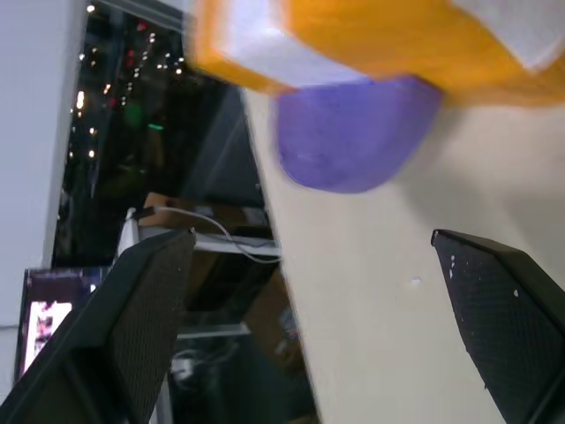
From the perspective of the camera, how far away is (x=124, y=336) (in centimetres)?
6.1

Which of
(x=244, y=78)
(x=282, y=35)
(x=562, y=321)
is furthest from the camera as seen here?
(x=244, y=78)

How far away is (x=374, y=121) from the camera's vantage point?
5.78 inches

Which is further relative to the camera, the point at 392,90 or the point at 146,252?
the point at 392,90

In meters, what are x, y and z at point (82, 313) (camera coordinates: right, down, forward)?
(-0.035, 0.018, 0.061)

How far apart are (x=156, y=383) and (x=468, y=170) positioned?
0.494 ft

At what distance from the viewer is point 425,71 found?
0.418 feet

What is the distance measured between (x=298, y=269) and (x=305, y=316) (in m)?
0.03

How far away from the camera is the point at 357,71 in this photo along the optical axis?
5.49 inches

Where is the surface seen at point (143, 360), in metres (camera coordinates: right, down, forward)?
(-0.026, 0.028, 0.067)

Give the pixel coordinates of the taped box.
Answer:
[371,36]

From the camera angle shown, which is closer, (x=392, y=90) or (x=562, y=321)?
(x=562, y=321)

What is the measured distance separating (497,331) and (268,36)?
12.2 cm

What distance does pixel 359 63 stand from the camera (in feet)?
0.43

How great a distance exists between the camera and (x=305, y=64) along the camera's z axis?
144 millimetres

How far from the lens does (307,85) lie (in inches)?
6.68

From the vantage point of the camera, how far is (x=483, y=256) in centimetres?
7.8
